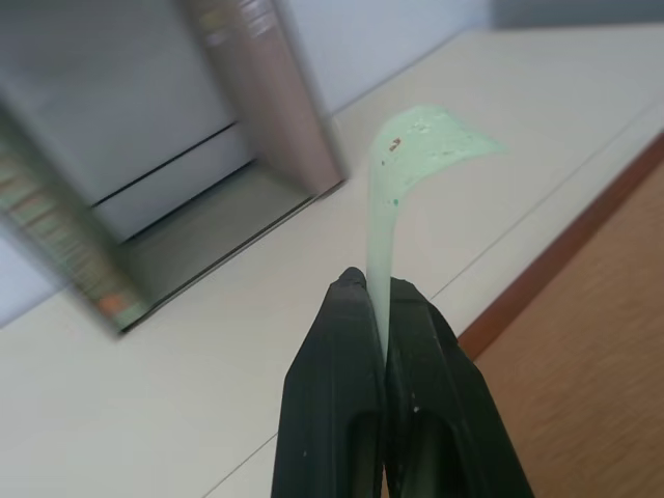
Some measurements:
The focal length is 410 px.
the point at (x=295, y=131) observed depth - 0.424 meters
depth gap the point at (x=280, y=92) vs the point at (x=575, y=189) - 0.062 meters
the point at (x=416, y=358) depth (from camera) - 0.063 meters
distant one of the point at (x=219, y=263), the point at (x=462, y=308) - the point at (x=219, y=263)
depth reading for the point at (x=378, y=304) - 0.073 meters
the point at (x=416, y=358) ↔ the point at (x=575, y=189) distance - 0.343 meters
